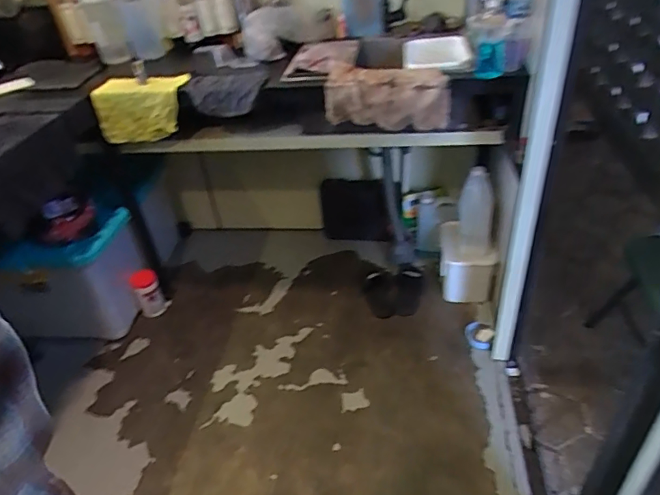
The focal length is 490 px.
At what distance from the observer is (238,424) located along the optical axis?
160.5cm

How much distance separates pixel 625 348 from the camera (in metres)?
1.700

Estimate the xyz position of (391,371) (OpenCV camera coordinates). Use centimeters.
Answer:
(22.2, 44.5, 174.1)

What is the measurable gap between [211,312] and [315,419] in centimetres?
73.8

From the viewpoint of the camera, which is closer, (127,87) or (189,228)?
(127,87)

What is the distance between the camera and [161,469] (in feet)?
4.890

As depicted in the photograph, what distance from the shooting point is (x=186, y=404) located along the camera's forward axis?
168.2cm

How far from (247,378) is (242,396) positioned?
0.084 meters

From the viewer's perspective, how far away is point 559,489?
1421 millimetres

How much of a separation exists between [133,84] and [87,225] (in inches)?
20.34

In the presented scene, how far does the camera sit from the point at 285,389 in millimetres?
1699

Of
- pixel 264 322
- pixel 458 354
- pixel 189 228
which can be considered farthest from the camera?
pixel 189 228

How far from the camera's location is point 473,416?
1547 millimetres

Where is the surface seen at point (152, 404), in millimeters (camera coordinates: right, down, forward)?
(-613, 545, 1679)

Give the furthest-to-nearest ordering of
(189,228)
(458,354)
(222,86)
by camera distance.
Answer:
1. (189,228)
2. (458,354)
3. (222,86)

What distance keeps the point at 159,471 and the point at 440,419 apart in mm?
888

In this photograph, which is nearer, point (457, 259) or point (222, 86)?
point (222, 86)

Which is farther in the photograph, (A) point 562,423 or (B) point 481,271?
(B) point 481,271

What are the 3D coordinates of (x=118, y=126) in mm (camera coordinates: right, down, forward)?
(-675, -387, 1543)

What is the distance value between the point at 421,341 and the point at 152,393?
100.7 centimetres

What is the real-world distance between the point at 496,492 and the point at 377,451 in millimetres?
353

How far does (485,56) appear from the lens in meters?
1.444

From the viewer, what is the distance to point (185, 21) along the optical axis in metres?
1.771
